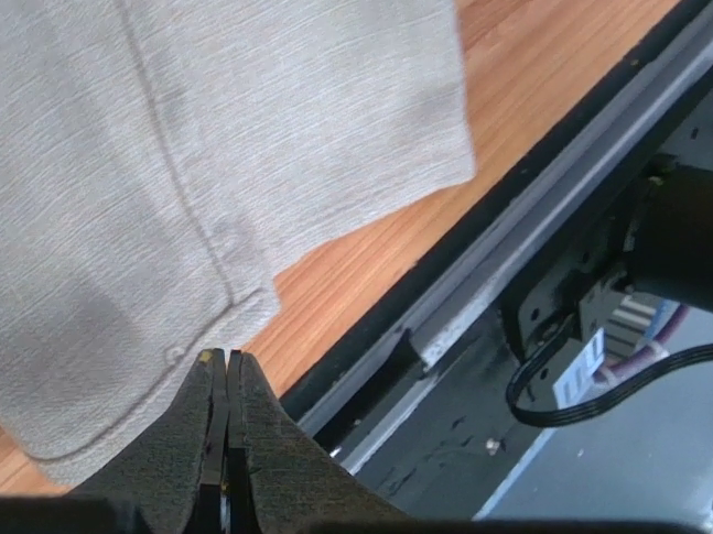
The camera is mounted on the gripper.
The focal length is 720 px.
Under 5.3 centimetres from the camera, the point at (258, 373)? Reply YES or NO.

NO

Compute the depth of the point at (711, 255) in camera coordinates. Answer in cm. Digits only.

33.5

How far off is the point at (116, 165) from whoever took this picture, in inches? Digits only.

6.5

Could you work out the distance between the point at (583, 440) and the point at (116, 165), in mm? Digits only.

349

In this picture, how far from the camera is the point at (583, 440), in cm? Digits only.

43.4

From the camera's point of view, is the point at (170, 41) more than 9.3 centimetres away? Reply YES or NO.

YES

